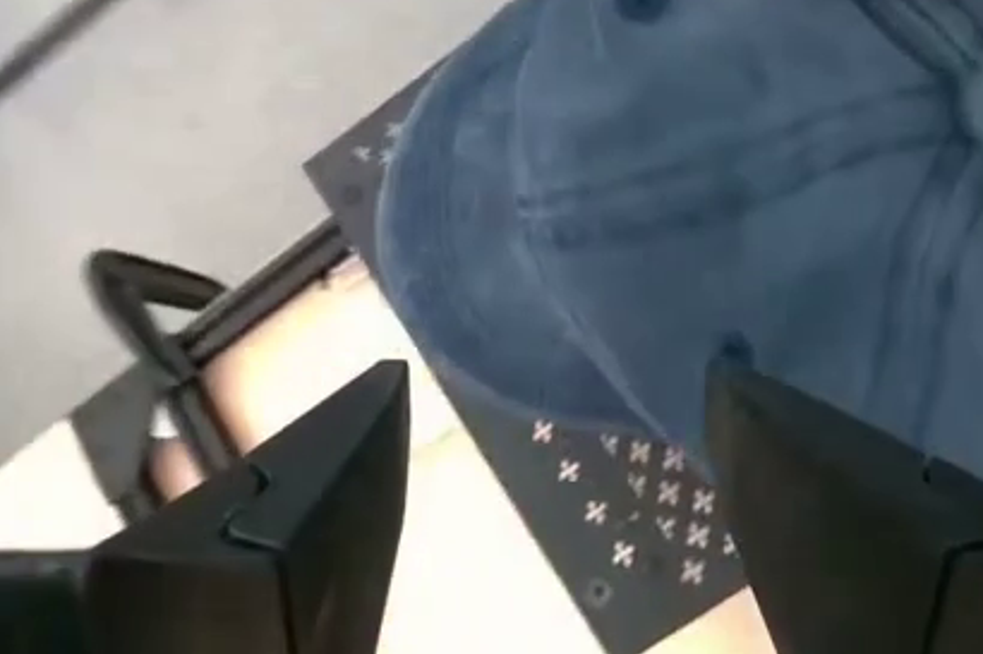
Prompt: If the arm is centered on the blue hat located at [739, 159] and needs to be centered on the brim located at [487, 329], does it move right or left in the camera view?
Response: left

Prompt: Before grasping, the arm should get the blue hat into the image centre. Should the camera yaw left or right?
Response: right

